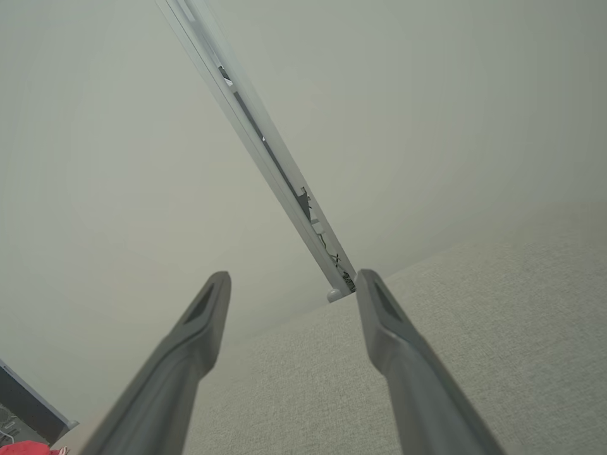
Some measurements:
Prompt: What's the depth of pixel (53, 69) in this frame?
A. 62 cm B. 33 cm C. 225 cm D. 118 cm
Response: A

Prompt: Tell me if pixel (446, 260) is farther away than pixel (213, 303).
A. No B. Yes
Response: B

Prompt: Are the camera and pixel (67, 49) separated by more than 100 cm?
A. Yes B. No
Response: B

Prompt: Pixel (78, 35) is how far from the camera?
A. 164 cm B. 100 cm C. 61 cm
Response: C

Prompt: Could you check if pixel (573, 327) is closer to the camera than 10 cm?
A. No B. Yes
Response: A

Prompt: Compute the norm of the vector from pixel (213, 303) to pixel (78, 35).
A. 78 cm B. 149 cm
Response: A

Prompt: Give me the direct distance from pixel (53, 69) to pixel (446, 260).
A. 178 cm B. 82 cm C. 387 cm
Response: B

Prompt: Where along the depth axis is pixel (543, 355), counting from the camera?
A. 15 cm B. 24 cm
Response: B

